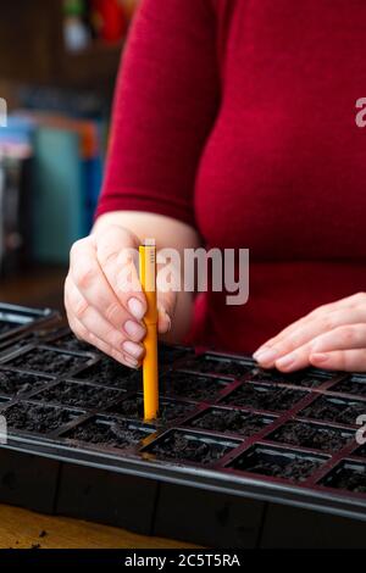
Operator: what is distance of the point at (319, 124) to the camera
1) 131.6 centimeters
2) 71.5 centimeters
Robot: 1
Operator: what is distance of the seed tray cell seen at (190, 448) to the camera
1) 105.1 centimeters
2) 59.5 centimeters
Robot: 1
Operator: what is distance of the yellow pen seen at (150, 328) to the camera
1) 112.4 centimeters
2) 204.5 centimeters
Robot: 1
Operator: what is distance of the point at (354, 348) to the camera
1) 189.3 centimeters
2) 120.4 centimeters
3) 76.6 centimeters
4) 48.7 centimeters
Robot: 2
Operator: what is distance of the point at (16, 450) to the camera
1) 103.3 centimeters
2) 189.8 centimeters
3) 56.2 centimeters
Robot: 1
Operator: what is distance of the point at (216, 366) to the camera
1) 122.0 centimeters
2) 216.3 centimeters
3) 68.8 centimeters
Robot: 1
